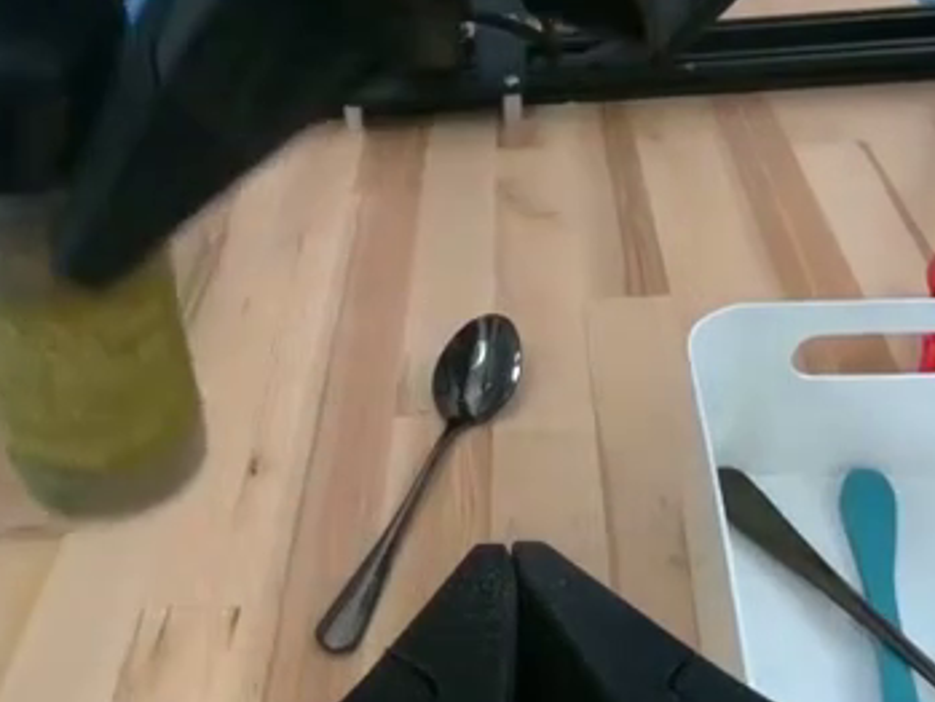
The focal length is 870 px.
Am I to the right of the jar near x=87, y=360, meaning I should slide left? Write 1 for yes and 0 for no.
1
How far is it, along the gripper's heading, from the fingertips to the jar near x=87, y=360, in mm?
66 mm
